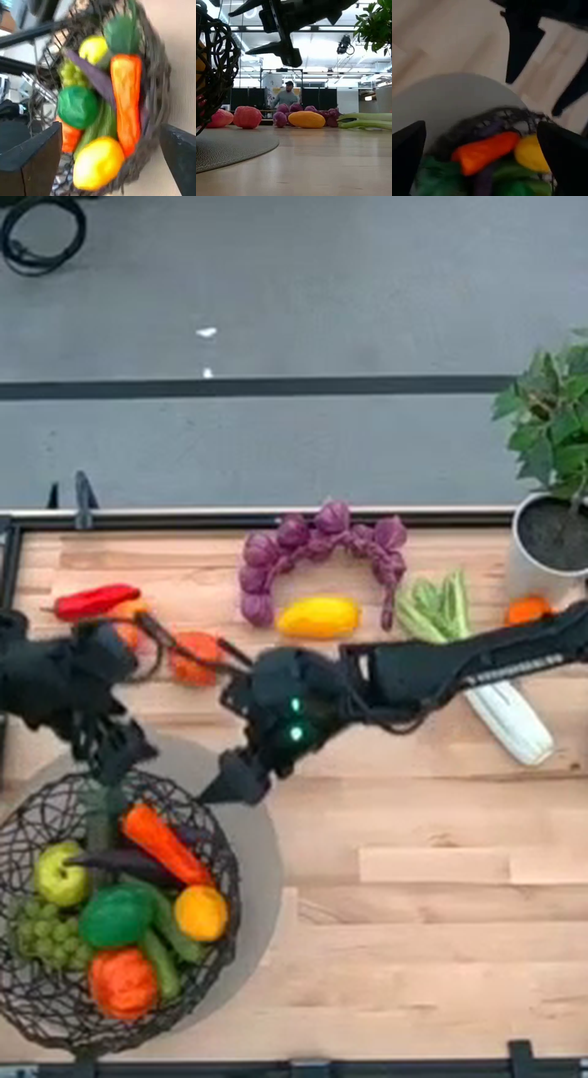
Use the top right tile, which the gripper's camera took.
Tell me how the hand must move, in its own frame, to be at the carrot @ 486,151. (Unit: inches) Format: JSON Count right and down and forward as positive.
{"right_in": 0.6, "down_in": 4.1, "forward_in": 4.7}
